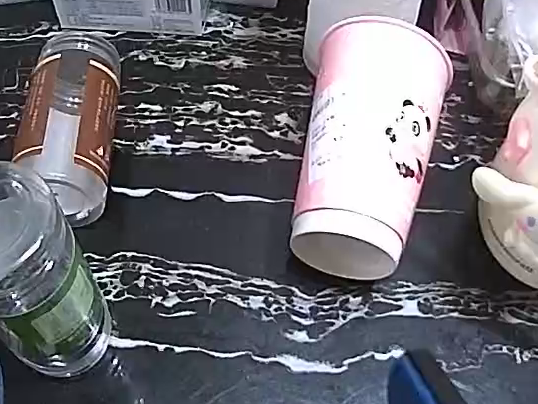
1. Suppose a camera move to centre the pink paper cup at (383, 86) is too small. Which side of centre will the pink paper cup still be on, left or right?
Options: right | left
right
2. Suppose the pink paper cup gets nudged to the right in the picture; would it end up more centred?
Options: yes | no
no
